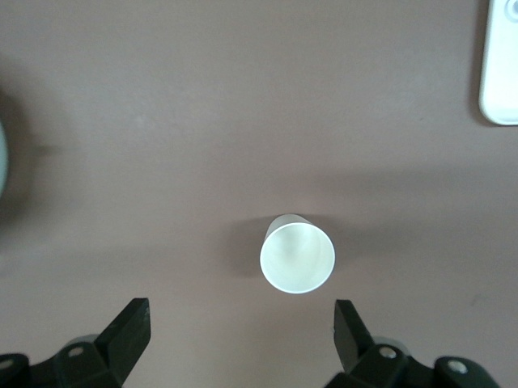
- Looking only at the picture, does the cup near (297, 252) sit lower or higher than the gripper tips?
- higher
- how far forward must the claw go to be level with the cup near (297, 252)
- 23.9 centimeters
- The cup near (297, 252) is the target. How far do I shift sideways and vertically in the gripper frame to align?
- right: 5.6 centimeters; down: 3.0 centimeters
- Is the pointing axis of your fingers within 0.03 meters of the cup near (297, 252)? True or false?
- false
